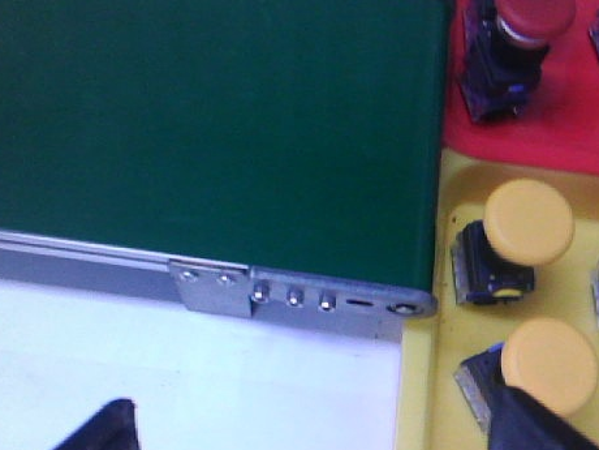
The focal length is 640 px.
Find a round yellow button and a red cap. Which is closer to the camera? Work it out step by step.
Round yellow button: at (528, 217), depth: about 27.0 cm
Red cap: at (533, 1), depth: about 30.6 cm
Compare the depths: 27.0 < 30.6
Answer: round yellow button
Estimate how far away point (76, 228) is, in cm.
26.4
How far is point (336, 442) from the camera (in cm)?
31.2
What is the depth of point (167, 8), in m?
0.301
